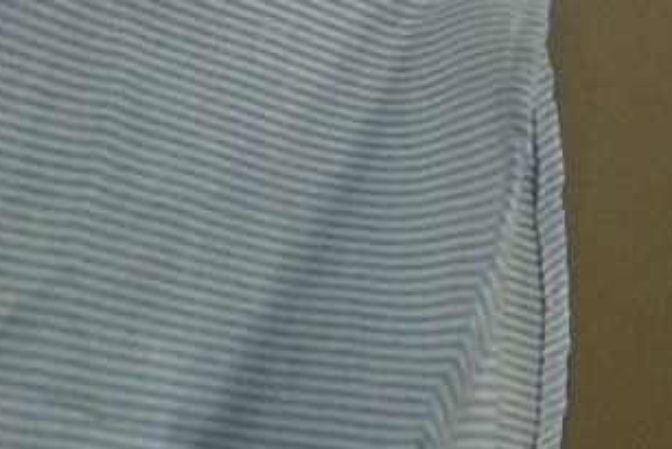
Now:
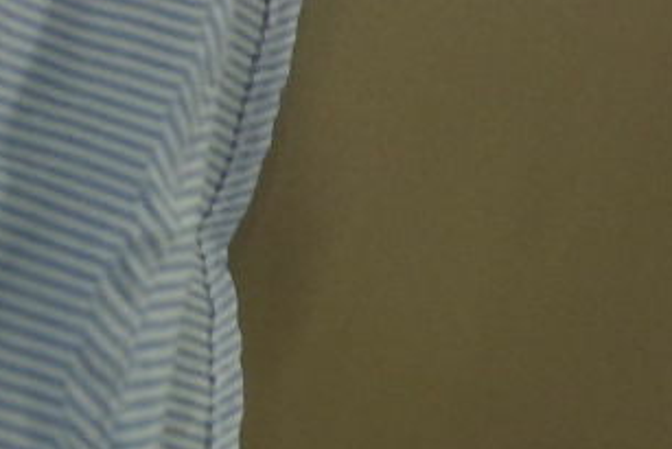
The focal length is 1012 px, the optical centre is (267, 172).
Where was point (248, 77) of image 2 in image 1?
[538, 353]
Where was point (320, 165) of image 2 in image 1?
[605, 402]
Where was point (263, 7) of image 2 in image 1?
[538, 291]
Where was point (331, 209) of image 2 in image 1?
[622, 437]
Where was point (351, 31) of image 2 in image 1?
[606, 284]
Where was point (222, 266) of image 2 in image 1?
out of view
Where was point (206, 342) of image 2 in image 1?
out of view
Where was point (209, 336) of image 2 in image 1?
out of view
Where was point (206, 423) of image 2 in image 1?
out of view
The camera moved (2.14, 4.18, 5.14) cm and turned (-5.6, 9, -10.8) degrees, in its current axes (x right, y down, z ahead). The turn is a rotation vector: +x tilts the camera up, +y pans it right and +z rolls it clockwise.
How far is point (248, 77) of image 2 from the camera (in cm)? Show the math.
Match in image 1: (538, 353)
Lens distortion: small
Corrected for the turn = (538, 353) rotated by (5.6, -9, 10.8) degrees = (344, 280)
Disparity in y = 280 − 77 = 203 px
Pixels from centre = 280 − 172 = 108 px
Depth = (focal length × move down − pixels from centre × move ahead) ÷ disparity = (1012 × 4.18 − 108 × 5.14) ÷ 203 = (4230.16 − 555.12) ÷ 203 = 3675.04 ÷ 203 = 18.1 cm
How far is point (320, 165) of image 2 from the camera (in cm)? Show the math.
Match in image 1: (605, 402)
Lens distortion: small
Corrected for the turn = (605, 402) rotated by (5.6, -9, 10.8) degrees = (395, 335)
Disparity in y = 335 − 165 = 170 px
Pixels from centre = 335 − 172 = 163 px
Depth = (focal length × move down − pixels from centre × move ahead) ÷ disparity = (1012 × 4.18 − 163 × 5.14) ÷ 170 = (4230.16 − 837.82) ÷ 170 = 3392.34 ÷ 170 = 20.0 cm
